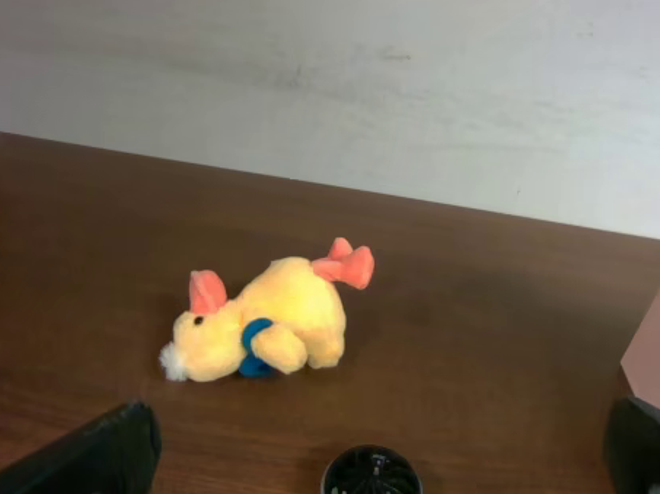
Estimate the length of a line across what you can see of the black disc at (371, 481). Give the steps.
Actual size ≈ 4.9 cm
Opposite edges: (322, 481), (418, 481)
Size in the image = 418 - 322 = 96 px
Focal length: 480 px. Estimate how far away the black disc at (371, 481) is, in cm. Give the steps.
Distance = focal length · actual size / size in the image = 480 · 4.9 / 96 = 24.5 cm
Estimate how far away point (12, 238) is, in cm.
41.6
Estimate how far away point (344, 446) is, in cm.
28.4
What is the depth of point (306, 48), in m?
0.538
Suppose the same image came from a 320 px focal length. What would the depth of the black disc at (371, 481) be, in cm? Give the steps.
Distance = focal length · actual size / size in the image = 320 · 4.9 / 96 = 16.3 cm
